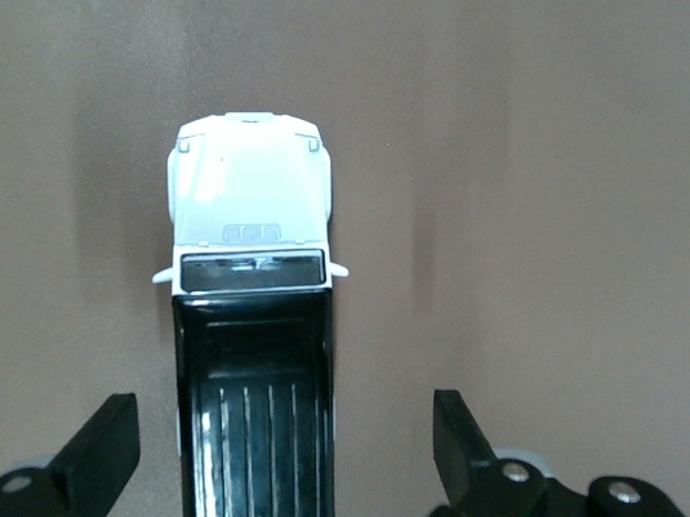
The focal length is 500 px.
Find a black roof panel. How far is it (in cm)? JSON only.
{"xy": [254, 393], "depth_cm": 13.7}
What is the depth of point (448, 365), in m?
0.20
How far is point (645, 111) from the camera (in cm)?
19.9
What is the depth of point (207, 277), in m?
0.14
